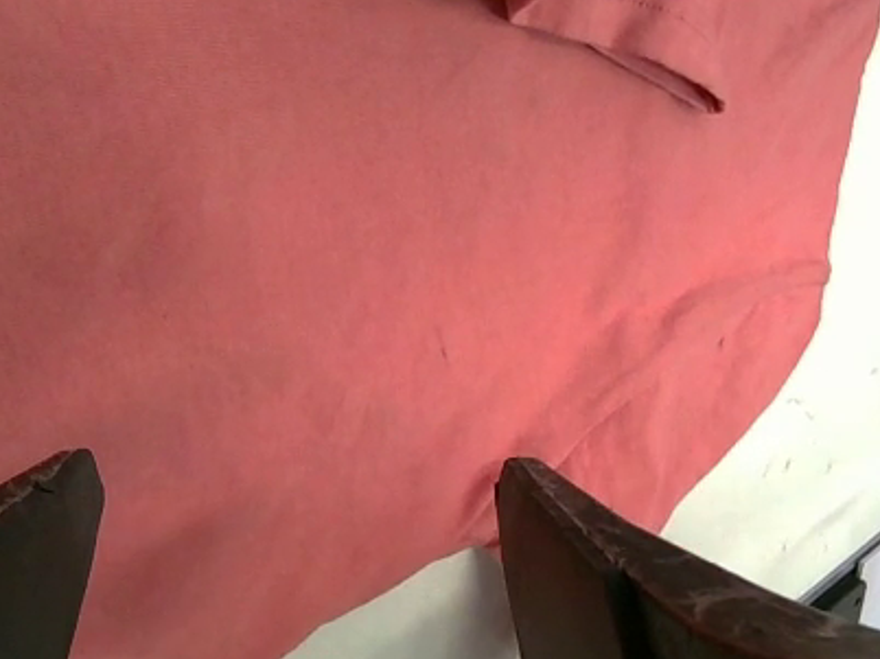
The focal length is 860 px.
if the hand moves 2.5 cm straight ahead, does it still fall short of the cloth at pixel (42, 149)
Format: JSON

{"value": true}

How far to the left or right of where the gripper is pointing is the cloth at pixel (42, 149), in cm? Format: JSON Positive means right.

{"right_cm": -5.1}

